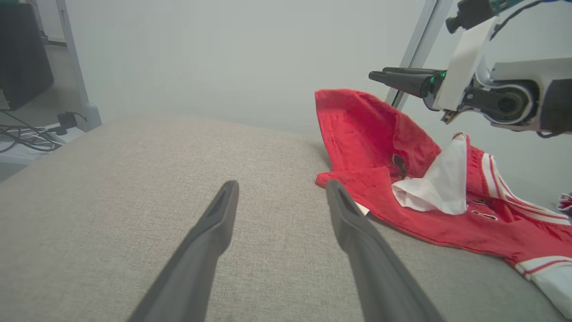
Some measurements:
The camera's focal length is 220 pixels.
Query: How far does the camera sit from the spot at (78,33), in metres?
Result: 0.580 m
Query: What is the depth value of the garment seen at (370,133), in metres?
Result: 0.359 m
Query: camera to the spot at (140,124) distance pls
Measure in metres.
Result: 0.396 m
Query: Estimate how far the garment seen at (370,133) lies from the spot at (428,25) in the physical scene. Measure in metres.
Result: 0.498 m
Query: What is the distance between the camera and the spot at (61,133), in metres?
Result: 0.934 m
